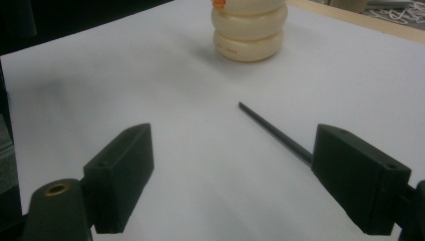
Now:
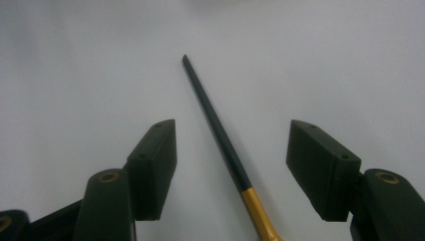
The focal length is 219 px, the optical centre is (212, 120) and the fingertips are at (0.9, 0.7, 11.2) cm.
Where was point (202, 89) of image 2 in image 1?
[263, 119]
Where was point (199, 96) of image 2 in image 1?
[263, 124]
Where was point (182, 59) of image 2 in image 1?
[239, 104]
